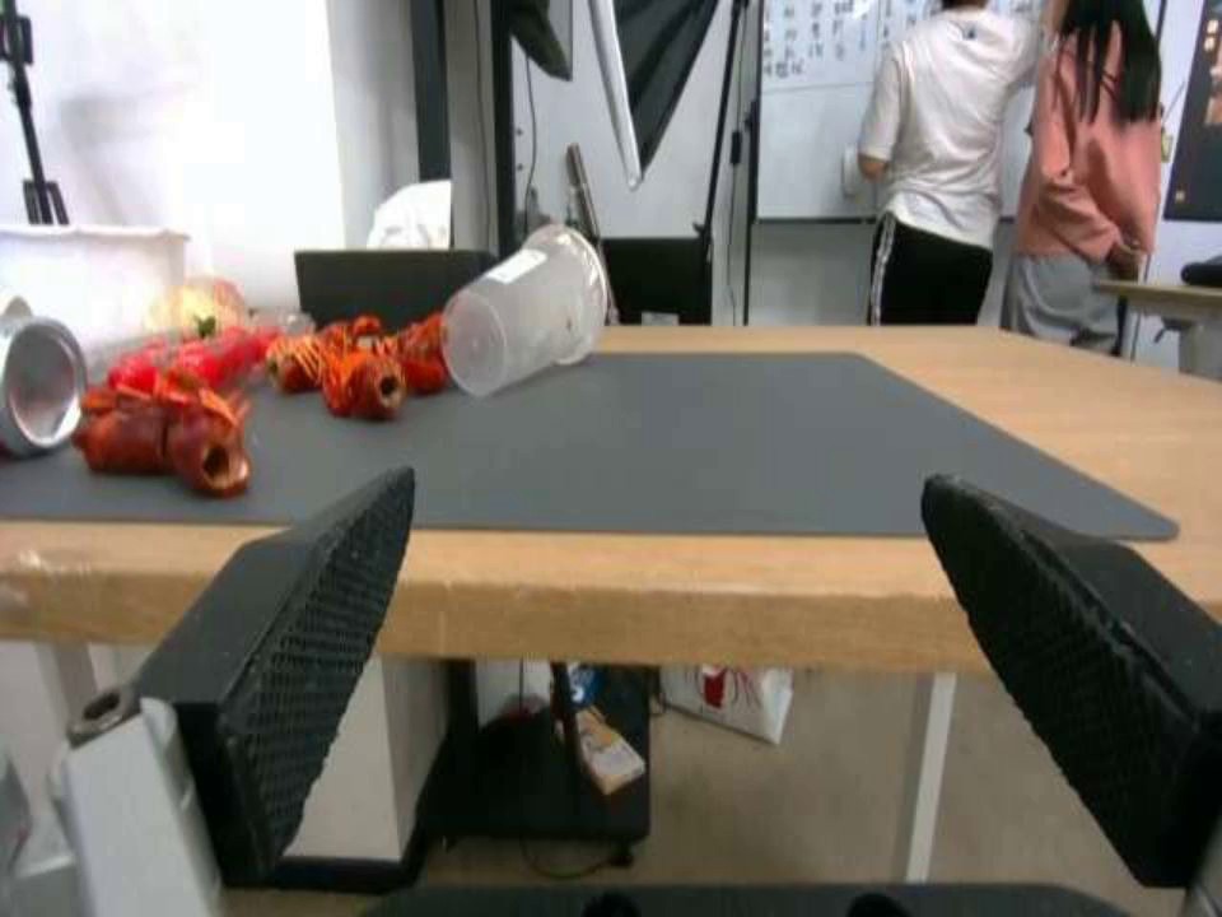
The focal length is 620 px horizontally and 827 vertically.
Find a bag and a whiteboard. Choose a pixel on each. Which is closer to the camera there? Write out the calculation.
Bag: at (740, 698), depth: about 134.8 cm
Whiteboard: at (821, 46), depth: about 228.4 cm
Compare the depths: 134.8 < 228.4
Answer: bag
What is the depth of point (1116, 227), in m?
1.75
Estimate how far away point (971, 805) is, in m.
1.20
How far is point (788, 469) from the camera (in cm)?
27.2
